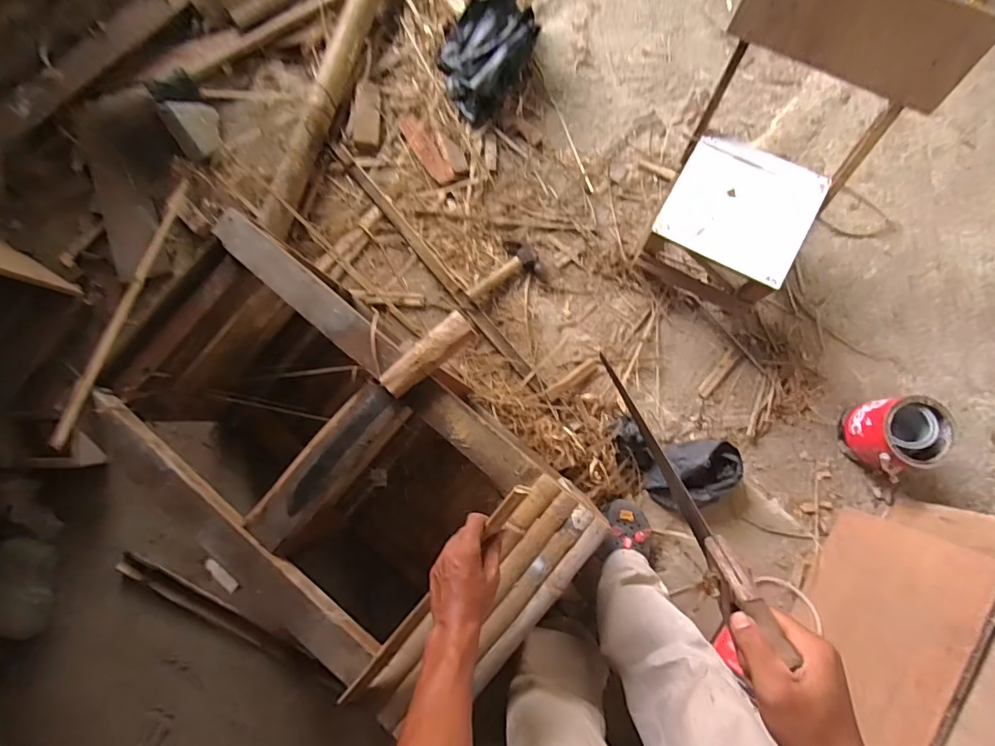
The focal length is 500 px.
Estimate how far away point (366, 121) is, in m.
1.306
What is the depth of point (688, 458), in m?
1.083
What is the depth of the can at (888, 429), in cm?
113.0
